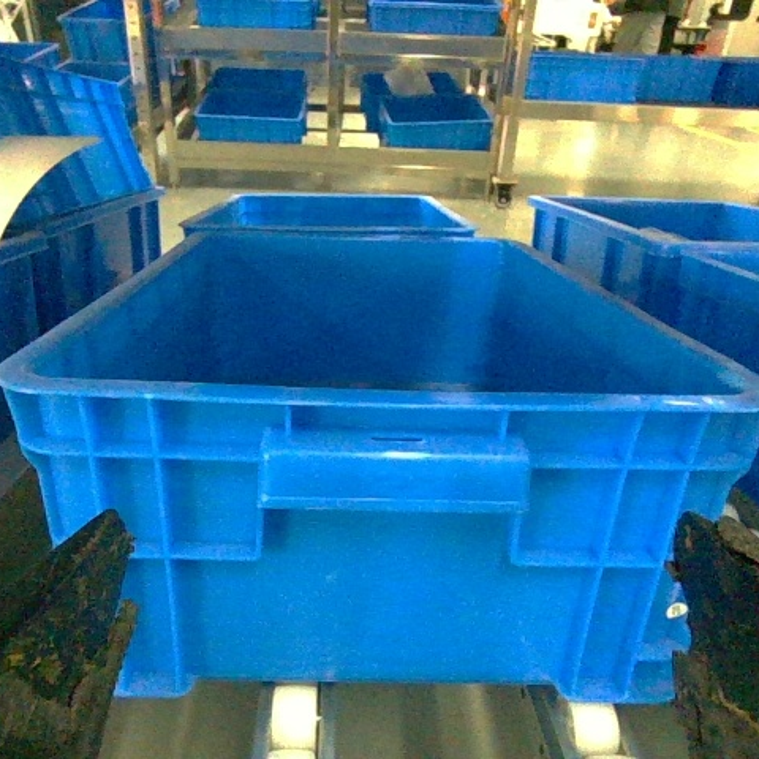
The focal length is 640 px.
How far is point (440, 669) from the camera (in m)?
0.31
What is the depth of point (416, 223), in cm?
101.4
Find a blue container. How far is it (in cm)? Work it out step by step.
Location: (454, 457)
Edge pixels: (33, 462), (744, 469)
Span in the image = √((744 − 33)² + (469 − 462)²) = 711 px
Physical span ≈ 29.0 cm
Distance from the camera = focal length × physical span / span in the image = 640 × 29.0 / 711 = 26.1 cm
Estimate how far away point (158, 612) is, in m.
0.28
